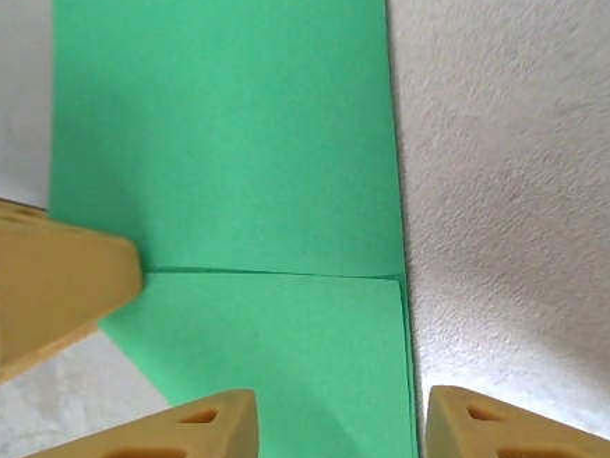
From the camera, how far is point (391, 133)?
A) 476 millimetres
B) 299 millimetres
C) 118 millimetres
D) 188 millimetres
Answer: C)
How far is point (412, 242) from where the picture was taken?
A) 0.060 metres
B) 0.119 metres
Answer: B)
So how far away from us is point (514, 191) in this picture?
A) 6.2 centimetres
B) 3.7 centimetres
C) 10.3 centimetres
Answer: C)
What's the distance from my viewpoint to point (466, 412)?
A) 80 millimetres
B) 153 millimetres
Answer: A)
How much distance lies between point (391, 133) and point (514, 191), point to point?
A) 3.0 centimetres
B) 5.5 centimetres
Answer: A)
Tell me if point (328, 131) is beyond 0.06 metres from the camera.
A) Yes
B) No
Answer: A)
